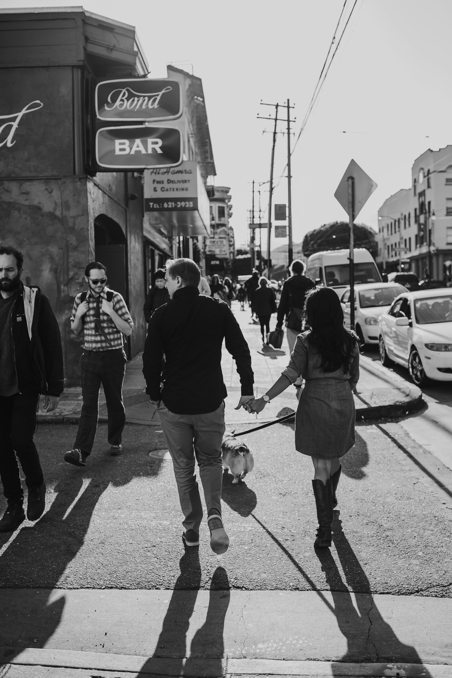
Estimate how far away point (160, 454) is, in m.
6.324
